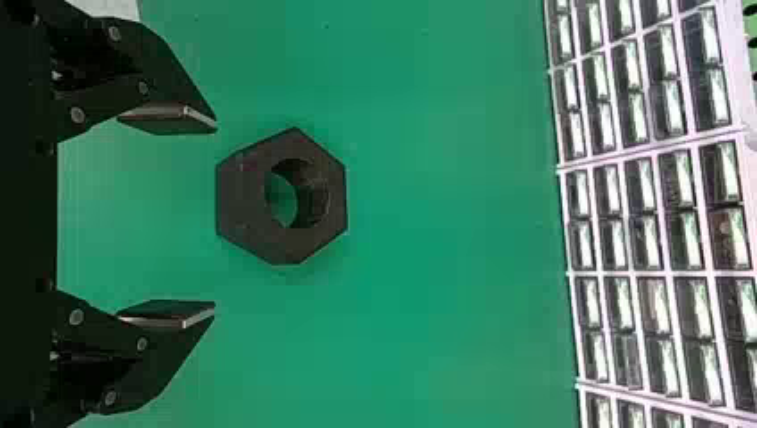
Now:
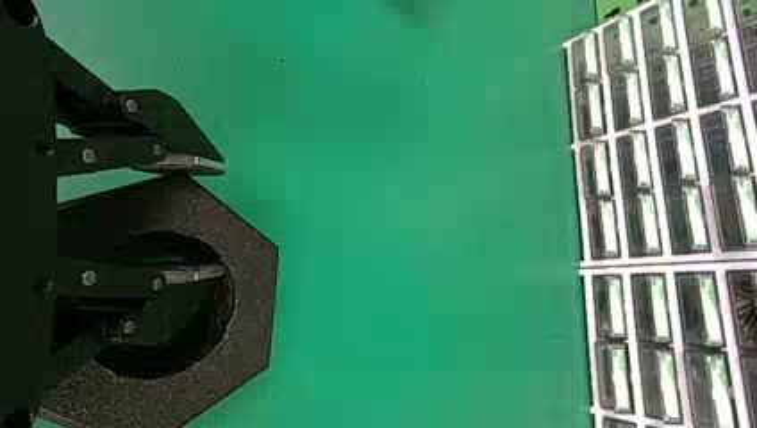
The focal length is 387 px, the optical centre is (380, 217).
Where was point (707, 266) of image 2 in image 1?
[645, 152]
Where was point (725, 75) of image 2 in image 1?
[662, 0]
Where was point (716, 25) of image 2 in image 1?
out of view
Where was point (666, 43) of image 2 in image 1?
out of view
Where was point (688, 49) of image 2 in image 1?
out of view
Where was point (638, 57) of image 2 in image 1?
out of view
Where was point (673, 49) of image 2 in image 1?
out of view
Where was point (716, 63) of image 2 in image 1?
out of view
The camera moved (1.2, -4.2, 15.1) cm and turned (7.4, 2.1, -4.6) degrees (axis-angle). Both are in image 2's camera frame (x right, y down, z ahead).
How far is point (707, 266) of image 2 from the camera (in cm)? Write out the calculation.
Same point in image 1: (645, 152)
Lens distortion: small
Without the rotation = (645, 152) rotated by (-7.4, -2.1, 4.6) degrees = (624, 224)
Disparity in x = 624 - 707 = -83 px
Pixels from centre = 624 - 380 = 244 px
Depth = (focal length × move right - pixels from centre × move ahead) / disparity = (387 × 1.2 - 244 × 15.1) / (-83) = (464.4 - 3684.4) / (-83) = -3220 / (-83) = 38.8 cm
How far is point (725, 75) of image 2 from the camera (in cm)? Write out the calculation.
Same point in image 1: (662, 0)
Lens distortion: small
Without the rotation = (662, 0) rotated by (-7.4, -2.1, 4.6) degrees = (639, 86)
Disparity in x = 639 - 725 = -86 px
Pixels from centre = 639 - 380 = 259 px
Depth = (focal length × move right - pixels from centre × move ahead) / disparity = (387 × 1.2 - 259 × 15.1) / (-86) = (464.4 - 3910.9) / (-86) = -3446.5 / (-86) = 40.1 cm
